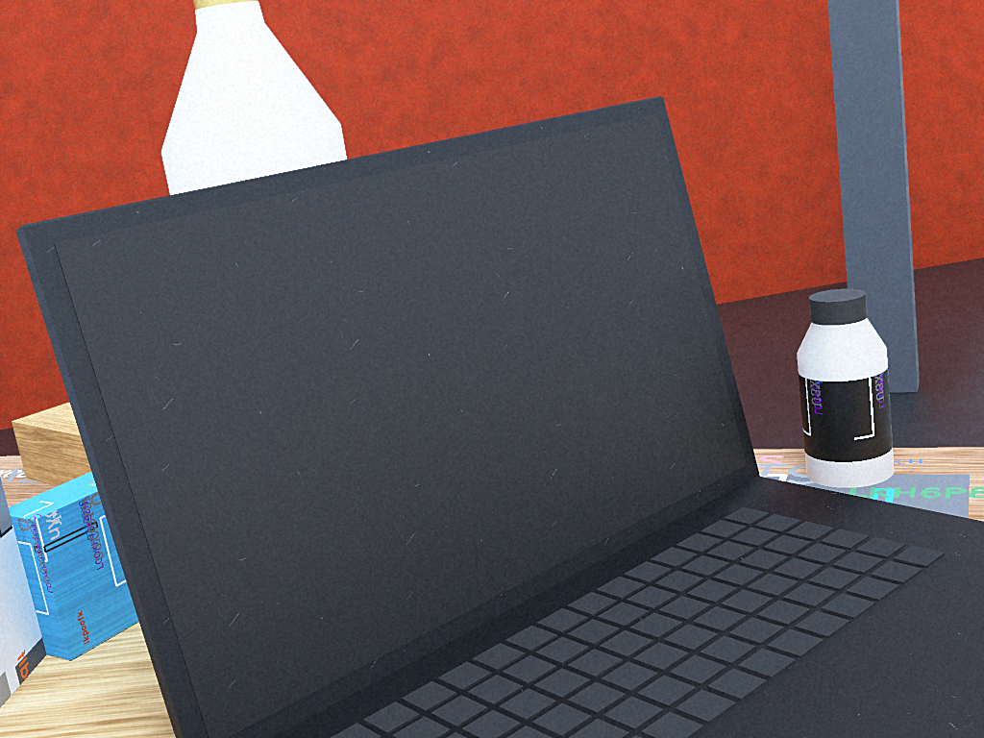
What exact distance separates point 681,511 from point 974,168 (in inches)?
163.68

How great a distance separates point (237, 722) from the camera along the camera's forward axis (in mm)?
464

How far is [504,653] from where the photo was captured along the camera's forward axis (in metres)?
0.510

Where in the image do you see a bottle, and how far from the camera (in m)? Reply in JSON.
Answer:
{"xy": [845, 394], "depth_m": 0.649}

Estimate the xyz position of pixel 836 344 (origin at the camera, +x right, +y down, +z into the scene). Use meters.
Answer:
(0.185, -0.013, 0.647)

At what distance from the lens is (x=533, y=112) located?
407.8 cm

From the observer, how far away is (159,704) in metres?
0.536

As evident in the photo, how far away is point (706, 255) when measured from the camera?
428.5cm

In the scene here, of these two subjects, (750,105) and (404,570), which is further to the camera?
(750,105)

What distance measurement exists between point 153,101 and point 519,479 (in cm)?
362.0

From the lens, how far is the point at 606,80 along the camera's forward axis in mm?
4089

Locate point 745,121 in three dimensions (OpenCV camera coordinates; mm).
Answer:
(878, -858, 4194)

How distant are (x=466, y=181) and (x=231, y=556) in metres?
0.203

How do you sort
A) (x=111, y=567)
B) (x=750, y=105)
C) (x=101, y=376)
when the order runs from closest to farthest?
(x=101, y=376) < (x=111, y=567) < (x=750, y=105)

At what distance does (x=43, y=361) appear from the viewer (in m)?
4.024

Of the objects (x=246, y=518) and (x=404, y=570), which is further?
(x=404, y=570)

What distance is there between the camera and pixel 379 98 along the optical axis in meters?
3.991

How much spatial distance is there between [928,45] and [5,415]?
341.5 centimetres
